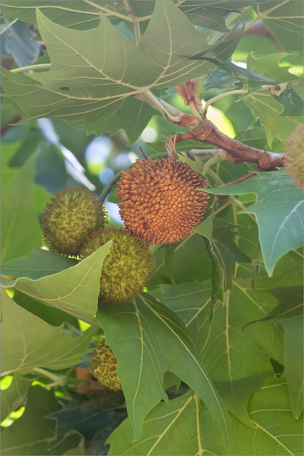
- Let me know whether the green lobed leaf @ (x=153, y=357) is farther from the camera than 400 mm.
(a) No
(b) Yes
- a
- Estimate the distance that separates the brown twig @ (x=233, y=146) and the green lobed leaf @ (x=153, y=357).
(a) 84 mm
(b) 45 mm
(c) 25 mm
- a
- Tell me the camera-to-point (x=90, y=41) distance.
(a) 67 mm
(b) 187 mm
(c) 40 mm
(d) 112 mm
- b
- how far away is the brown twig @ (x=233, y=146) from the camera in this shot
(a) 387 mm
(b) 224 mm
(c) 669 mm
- b
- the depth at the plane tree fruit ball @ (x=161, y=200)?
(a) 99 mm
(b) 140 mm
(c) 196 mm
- c
